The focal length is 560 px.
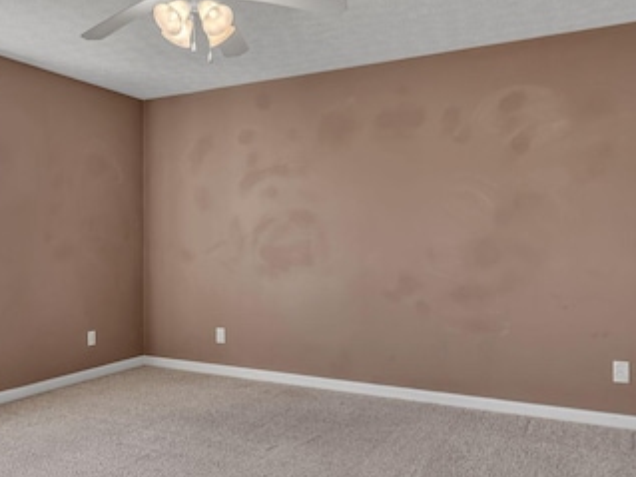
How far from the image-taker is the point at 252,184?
4.73 metres

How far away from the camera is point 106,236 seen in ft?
15.8

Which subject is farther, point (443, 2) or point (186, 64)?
point (186, 64)

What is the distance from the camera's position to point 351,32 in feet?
11.9

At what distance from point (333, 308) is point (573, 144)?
2028 millimetres

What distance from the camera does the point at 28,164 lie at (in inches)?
162

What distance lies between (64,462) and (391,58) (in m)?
3.36

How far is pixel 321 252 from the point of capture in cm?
446

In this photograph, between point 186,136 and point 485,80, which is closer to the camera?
point 485,80

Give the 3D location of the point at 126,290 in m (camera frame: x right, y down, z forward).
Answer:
(-1.75, 0.47, 5.03)

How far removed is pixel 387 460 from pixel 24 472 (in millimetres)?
1860

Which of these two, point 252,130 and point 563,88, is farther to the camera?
point 252,130

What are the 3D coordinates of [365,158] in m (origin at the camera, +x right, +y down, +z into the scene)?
(0.35, -0.60, 4.30)

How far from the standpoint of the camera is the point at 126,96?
5.01 metres

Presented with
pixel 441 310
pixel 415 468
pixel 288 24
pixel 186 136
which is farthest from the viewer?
pixel 186 136

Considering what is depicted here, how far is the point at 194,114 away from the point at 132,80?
2.00 feet

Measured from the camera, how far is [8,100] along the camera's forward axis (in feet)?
13.1

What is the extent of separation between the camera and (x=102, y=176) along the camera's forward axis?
15.6 feet

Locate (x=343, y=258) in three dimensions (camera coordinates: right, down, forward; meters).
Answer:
(0.19, 0.15, 4.38)

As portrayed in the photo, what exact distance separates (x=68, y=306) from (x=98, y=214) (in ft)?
2.68

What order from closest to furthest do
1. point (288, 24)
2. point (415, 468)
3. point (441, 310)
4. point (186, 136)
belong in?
point (415, 468) → point (288, 24) → point (441, 310) → point (186, 136)

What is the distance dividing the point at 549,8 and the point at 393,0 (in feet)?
3.01

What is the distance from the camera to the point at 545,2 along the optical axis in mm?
3225
